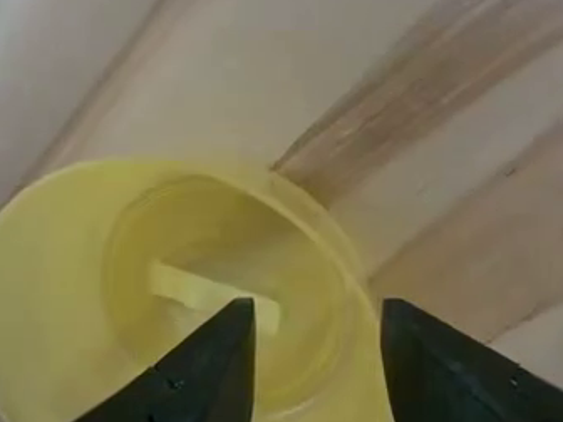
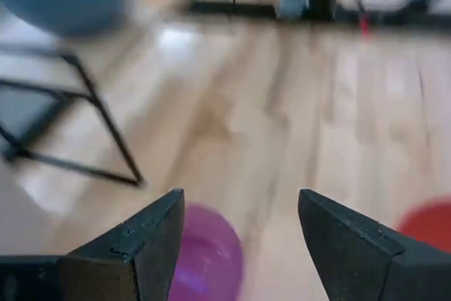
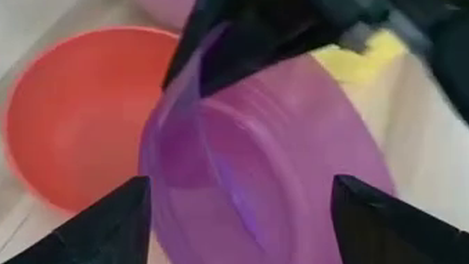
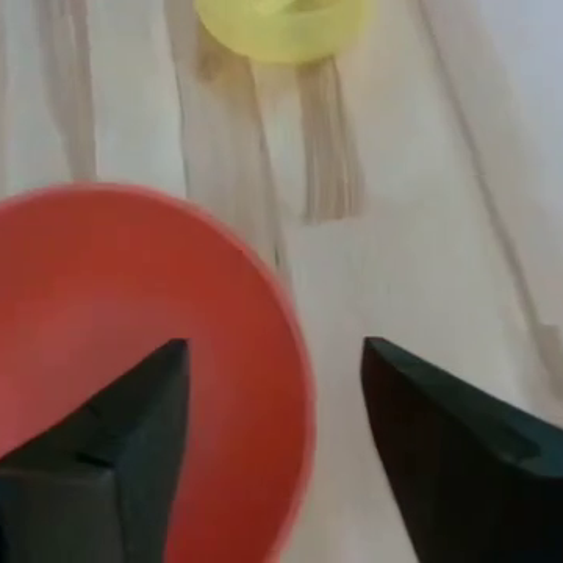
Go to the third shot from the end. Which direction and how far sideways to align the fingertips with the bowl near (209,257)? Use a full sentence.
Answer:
Centering the tool tip on the bowl near (209,257) calls for a sideways translation of 1.9 cm left.
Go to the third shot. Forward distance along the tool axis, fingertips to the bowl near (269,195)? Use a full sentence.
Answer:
Ignoring sideways offset, the bowl near (269,195) is ahead of the fingertips along the gripper's axis by 8.2 cm.
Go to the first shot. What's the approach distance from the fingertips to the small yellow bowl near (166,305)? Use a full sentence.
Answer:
The along-axis distance from the fingertips to the small yellow bowl near (166,305) works out to 6.6 cm.
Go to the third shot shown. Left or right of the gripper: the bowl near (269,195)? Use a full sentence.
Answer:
Relative to the gripper, the bowl near (269,195) is on the right.
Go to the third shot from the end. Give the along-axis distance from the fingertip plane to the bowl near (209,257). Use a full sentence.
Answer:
Along where the gripper points, the separation between its tips and the bowl near (209,257) is 12.8 cm.
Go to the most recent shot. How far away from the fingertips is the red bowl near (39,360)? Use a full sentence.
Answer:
The red bowl near (39,360) is located 13.8 cm from the end effector's fingertips.
